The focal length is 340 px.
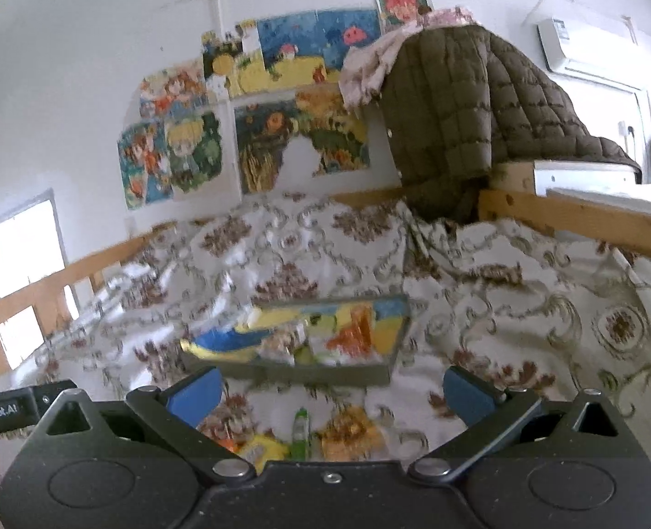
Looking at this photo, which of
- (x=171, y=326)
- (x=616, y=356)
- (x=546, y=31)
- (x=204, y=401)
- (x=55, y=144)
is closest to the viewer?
(x=204, y=401)

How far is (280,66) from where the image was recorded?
49.30 inches

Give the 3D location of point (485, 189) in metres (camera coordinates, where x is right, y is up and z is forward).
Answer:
(0.416, 0.201, 0.818)

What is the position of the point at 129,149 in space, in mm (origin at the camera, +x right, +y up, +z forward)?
(-886, 534, 1310)

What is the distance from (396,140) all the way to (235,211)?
57.0 centimetres

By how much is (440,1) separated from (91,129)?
1.738m

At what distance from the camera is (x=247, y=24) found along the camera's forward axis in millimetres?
1198

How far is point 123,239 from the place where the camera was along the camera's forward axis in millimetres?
1407

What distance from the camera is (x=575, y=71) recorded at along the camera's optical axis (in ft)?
3.830

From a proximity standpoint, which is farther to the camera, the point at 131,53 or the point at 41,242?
the point at 41,242

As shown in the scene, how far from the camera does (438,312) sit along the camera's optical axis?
0.553 m

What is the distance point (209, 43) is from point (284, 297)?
1198 mm

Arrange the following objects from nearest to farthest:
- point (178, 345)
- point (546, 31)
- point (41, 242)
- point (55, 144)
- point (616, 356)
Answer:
point (616, 356)
point (178, 345)
point (546, 31)
point (55, 144)
point (41, 242)

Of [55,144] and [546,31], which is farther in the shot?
[55,144]

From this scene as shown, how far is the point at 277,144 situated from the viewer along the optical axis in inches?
52.57

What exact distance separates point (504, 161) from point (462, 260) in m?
0.326

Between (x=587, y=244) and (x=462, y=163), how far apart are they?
455 mm

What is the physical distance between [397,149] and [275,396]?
89.0 cm

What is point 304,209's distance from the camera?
1028 mm

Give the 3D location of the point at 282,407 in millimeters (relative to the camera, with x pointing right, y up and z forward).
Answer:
(-58, -189, 425)

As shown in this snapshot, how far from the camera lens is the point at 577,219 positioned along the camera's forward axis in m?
0.462

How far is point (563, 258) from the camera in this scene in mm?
460

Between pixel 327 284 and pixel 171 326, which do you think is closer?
pixel 171 326
